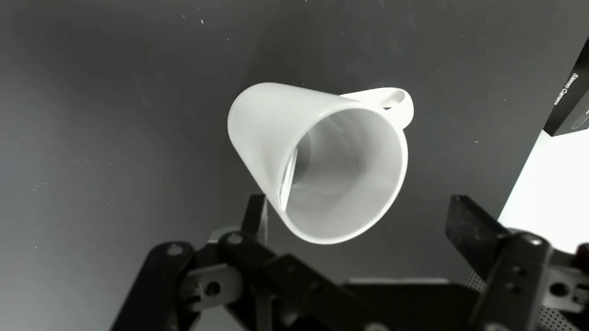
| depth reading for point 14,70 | 21.2 centimeters. |
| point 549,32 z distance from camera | 41.1 centimeters. |
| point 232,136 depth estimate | 27.3 centimeters. |
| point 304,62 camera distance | 29.1 centimeters. |
